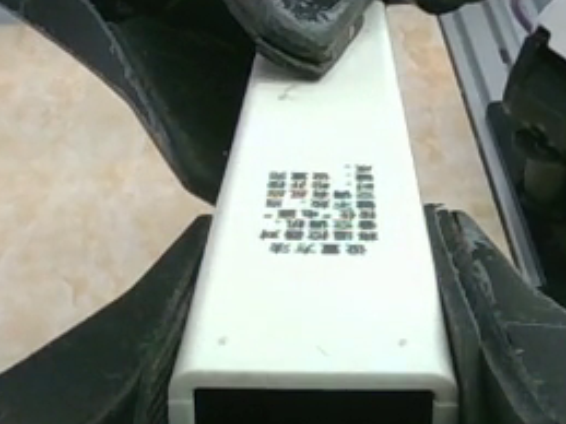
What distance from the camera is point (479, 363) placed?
96 mm

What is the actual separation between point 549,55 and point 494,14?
274 mm

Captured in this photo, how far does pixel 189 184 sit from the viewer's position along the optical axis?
0.189 metres

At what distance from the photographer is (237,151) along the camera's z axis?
14.7 centimetres

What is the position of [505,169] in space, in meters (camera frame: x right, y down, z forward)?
(0.172, -0.033, 0.719)

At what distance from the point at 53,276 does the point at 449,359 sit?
1.948 ft

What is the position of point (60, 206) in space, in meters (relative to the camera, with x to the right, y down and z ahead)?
(-0.163, -0.006, 0.707)

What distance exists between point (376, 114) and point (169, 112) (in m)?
0.058

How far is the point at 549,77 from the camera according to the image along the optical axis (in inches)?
23.02

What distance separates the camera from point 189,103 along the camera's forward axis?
0.205m

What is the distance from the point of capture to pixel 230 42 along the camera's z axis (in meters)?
0.225

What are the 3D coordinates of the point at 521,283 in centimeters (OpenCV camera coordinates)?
(2.9, 0.8, 11.5)

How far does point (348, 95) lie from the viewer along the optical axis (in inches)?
6.55

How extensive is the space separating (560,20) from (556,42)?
0.046ft

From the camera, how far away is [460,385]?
0.315 feet

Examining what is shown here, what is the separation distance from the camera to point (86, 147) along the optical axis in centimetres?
74.4

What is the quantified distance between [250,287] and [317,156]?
0.039m

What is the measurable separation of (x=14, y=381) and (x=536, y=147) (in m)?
0.568
